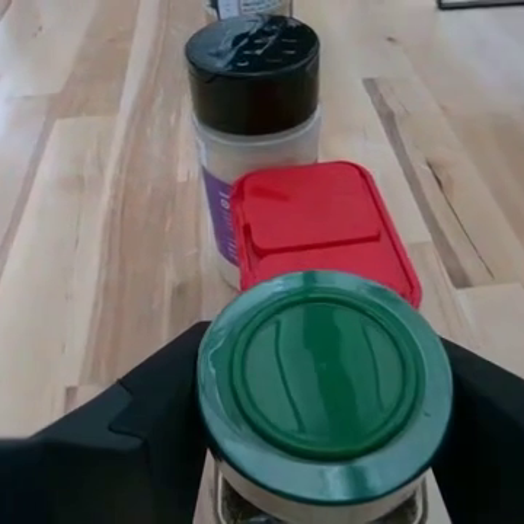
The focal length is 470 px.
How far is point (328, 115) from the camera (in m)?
0.322
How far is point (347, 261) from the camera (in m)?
0.132
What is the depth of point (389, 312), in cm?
8.7
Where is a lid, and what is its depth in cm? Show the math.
Pixel: (253, 53)
Edge pixels: (189, 74), (318, 74)
Span in the image = 318 − 189 = 129 px
Actual span ≈ 4.1 cm
Distance from the camera = focal length × actual span / span in the image = 470 × 4.1 / 129 = 14.9 cm
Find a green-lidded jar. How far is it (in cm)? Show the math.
Pixel: (323, 376)
Edge pixels: (199, 394), (452, 399)
Span in the image = √((452 − 199)² + (399 − 394)²) = 253 px
Actual span ≈ 4.2 cm
Distance from the camera = focal length × actual span / span in the image = 470 × 4.2 / 253 = 7.8 cm
